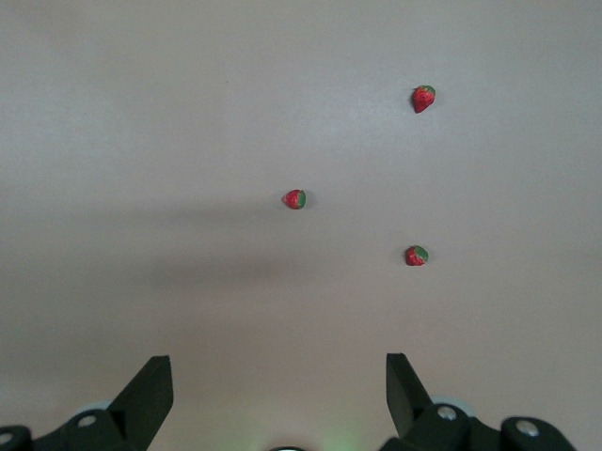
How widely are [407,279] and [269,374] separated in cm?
30.8

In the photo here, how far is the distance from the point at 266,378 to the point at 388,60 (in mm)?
584

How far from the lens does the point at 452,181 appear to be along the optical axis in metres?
0.58

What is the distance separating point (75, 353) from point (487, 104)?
2.753ft

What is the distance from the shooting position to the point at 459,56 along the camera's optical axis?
1.778ft

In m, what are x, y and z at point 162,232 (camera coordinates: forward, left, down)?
(0.620, 0.241, 0.010)

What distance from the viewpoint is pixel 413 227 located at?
603mm

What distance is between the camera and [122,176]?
600 millimetres

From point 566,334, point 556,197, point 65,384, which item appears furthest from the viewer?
point 65,384

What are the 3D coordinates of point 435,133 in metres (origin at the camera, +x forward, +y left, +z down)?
(0.568, -0.208, -0.146)

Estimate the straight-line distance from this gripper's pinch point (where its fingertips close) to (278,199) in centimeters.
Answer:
45.1

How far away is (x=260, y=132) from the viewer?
0.58 meters

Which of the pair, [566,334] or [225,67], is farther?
[566,334]

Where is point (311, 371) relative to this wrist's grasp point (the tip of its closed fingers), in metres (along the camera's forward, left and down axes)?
(0.505, -0.026, 0.207)

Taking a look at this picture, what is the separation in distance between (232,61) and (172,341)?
1.625 feet

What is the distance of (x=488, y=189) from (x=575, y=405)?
1.451 feet

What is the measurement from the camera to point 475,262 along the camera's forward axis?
2.002 ft

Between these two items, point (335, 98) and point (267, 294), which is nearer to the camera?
point (335, 98)

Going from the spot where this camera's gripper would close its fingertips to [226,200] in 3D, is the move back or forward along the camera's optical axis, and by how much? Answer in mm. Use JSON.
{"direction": "forward", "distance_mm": 440}

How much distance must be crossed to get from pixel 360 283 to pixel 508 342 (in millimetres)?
286

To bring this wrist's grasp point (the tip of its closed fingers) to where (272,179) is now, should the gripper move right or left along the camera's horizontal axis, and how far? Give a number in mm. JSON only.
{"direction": "left", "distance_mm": 40}

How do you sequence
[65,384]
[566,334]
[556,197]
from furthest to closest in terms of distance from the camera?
[65,384] → [566,334] → [556,197]

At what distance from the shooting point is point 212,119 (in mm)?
575

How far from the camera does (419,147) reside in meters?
0.57

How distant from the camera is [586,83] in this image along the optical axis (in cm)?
54.3

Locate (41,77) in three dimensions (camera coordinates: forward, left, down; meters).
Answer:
(0.568, 0.412, -0.236)

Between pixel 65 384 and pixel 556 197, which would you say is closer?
pixel 556 197
